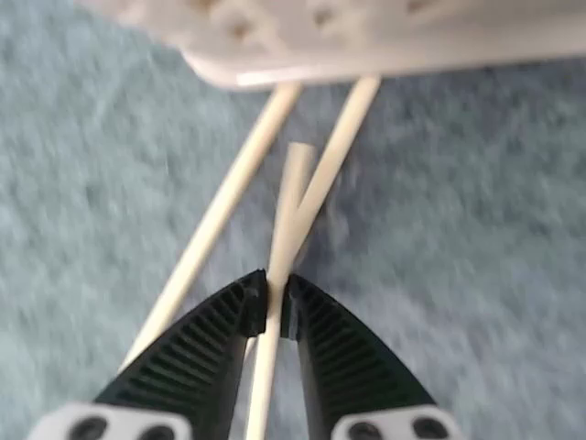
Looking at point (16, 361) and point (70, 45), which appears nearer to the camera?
point (70, 45)

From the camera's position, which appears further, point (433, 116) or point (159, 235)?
point (159, 235)

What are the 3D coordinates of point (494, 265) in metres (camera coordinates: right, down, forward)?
(0.053, 0.012, 0.113)

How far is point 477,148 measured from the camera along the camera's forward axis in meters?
0.11

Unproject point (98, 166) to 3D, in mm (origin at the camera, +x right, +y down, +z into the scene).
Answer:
(-64, -17, 130)

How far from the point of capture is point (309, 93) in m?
0.11

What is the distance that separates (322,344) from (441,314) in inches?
1.58

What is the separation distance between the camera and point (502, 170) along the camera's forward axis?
0.11 m

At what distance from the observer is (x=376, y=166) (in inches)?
4.47

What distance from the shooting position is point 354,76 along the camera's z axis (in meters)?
0.11

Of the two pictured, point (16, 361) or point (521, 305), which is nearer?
point (521, 305)

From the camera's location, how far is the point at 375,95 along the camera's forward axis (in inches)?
4.29

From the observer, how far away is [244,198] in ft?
0.41

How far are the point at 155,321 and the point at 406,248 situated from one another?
84mm

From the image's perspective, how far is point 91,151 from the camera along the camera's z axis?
129 mm

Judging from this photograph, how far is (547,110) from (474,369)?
74mm

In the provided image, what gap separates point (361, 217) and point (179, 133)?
2.33 inches

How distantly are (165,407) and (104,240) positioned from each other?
0.07 metres

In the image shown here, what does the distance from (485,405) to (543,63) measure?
0.315 ft

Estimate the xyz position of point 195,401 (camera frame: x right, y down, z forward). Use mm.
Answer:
(-21, 36, 83)

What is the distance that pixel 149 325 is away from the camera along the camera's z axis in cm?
13.8
